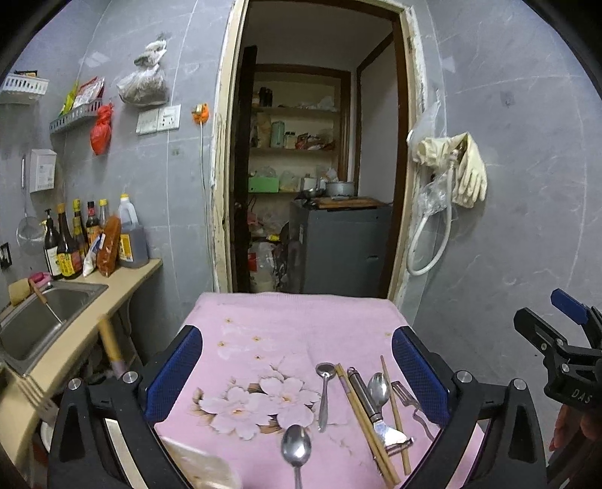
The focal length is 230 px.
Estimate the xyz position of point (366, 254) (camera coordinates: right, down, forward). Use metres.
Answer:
(0.382, -0.043, 1.240)

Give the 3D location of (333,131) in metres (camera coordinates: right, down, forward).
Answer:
(0.325, -1.183, 1.847)

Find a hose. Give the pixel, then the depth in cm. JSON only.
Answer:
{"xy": [450, 177], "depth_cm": 58.3}

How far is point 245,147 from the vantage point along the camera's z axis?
1460mm

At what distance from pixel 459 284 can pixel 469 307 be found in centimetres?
9.6

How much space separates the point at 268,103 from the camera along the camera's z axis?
5.371 feet

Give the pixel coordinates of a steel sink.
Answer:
(34, 327)

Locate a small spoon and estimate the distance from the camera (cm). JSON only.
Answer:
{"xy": [324, 388], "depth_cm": 31.5}

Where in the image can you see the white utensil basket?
[203, 466]

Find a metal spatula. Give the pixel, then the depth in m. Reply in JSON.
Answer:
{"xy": [371, 403], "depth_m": 0.273}

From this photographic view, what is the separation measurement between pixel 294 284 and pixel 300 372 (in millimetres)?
1140

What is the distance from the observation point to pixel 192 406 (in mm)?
257

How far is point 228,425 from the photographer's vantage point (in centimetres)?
24.0

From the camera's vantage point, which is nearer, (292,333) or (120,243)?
(292,333)

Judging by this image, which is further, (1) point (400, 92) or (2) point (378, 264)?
(2) point (378, 264)

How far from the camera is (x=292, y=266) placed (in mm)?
1521

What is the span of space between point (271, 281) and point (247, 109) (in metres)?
1.298

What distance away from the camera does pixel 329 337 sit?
0.430 m

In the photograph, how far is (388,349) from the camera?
0.398 metres

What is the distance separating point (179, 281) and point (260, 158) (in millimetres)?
1476

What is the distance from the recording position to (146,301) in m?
0.790

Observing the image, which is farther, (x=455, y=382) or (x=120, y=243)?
(x=120, y=243)

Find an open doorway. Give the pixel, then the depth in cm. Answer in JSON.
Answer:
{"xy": [316, 181], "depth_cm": 190.9}
